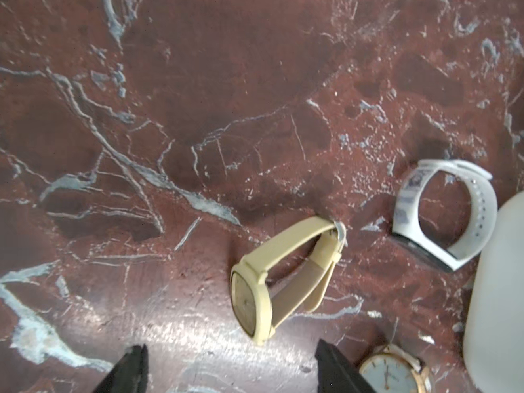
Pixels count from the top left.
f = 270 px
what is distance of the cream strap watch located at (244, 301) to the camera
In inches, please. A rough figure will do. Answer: 5
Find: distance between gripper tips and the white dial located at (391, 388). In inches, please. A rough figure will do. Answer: 5
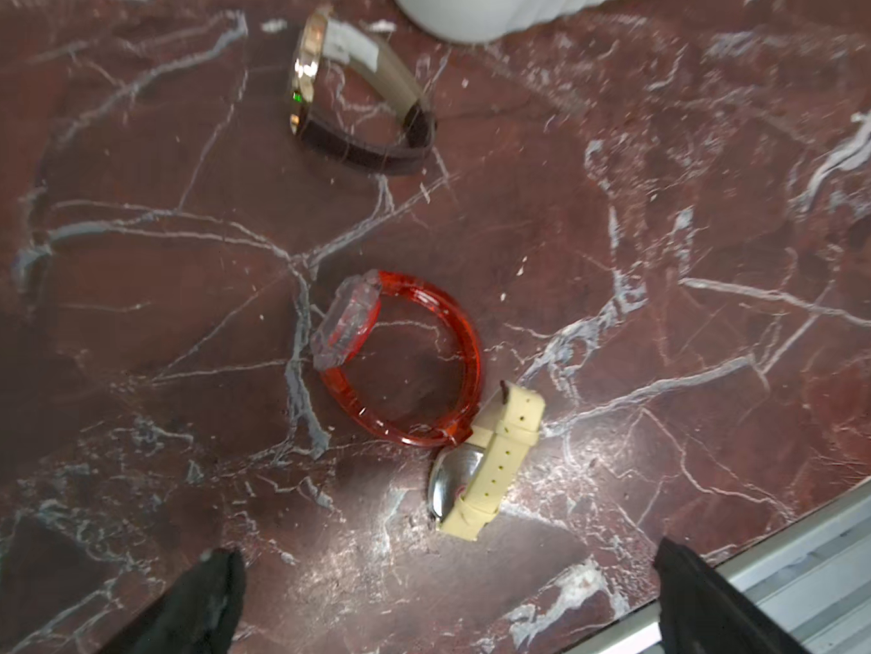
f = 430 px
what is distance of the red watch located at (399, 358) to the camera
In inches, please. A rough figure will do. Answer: 8
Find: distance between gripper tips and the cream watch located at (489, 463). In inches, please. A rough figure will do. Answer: 3
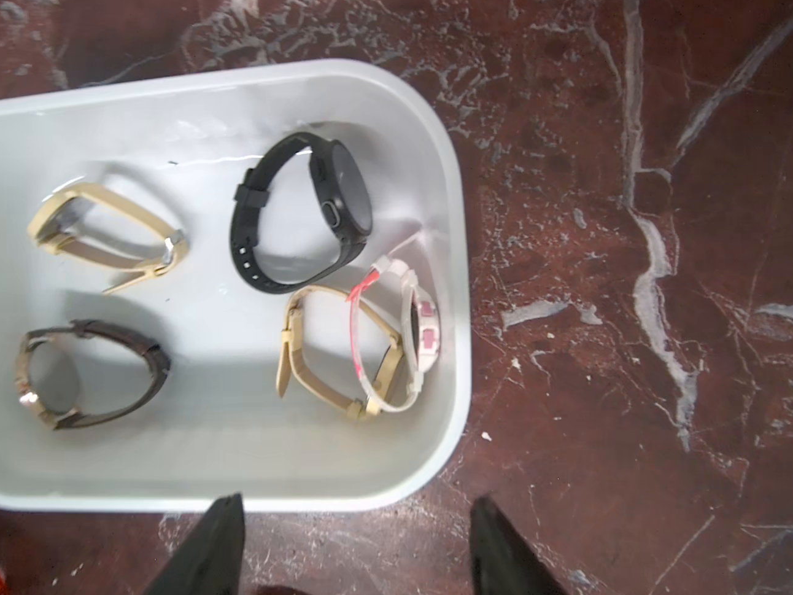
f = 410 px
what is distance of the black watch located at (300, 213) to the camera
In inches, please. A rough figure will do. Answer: 9
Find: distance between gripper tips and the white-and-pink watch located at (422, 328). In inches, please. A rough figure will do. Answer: 4
